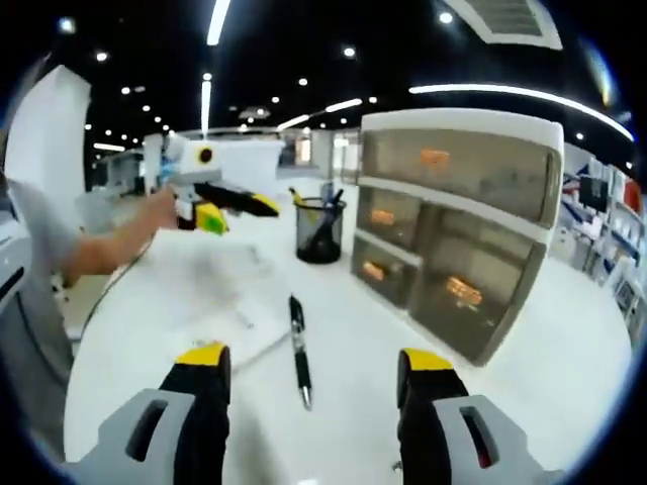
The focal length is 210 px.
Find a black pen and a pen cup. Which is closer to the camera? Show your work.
Black pen: at (297, 325), depth ≈ 20.6 cm
Pen cup: at (319, 222), depth ≈ 32.8 cm
Comparison: 20.6 < 32.8
Closer to the camera: black pen
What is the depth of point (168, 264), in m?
0.324
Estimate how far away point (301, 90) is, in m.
3.638
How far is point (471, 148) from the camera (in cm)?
12.4
